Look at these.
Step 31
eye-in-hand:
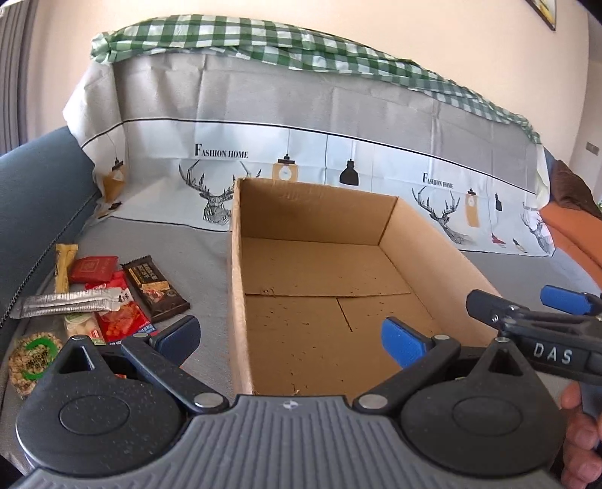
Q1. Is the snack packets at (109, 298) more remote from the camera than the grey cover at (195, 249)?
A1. No

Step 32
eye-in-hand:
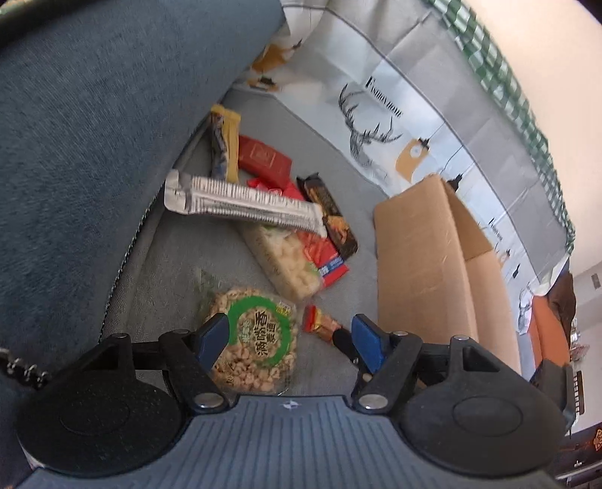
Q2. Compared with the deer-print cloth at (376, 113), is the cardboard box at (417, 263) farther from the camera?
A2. No

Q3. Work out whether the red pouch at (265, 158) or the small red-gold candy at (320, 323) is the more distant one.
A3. The red pouch

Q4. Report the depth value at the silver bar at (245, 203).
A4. 9.4 in

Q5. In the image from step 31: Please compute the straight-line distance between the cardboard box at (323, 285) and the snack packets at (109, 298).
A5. 11.1 in

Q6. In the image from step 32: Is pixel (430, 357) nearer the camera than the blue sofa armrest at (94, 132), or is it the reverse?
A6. The blue sofa armrest at (94, 132)

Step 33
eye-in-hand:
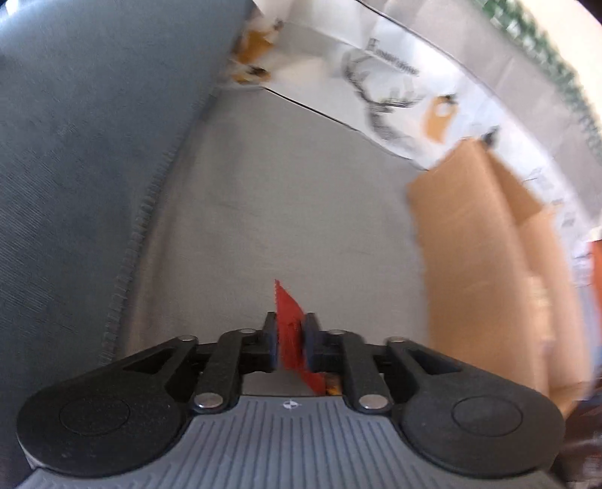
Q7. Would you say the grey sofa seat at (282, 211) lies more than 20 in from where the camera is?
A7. No

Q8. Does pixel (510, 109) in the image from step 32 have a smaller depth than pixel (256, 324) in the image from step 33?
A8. No

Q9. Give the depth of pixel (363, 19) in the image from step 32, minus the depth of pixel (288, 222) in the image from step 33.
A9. 4.9 in

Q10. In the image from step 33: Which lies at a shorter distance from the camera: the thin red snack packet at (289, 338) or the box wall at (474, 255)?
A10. The thin red snack packet

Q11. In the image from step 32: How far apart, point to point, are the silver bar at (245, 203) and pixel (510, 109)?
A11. 29.6 in

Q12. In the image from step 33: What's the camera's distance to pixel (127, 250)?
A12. 6.2 in

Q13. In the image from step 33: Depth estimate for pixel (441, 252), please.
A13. 11.6 in

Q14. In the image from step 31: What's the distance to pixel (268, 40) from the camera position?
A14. 20.2 in

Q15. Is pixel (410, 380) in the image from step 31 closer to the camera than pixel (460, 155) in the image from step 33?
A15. Yes

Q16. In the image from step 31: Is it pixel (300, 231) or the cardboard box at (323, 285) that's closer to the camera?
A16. The cardboard box at (323, 285)

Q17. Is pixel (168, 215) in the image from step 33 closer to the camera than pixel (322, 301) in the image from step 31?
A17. Yes

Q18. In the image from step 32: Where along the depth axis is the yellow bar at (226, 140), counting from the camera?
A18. 10.6 in

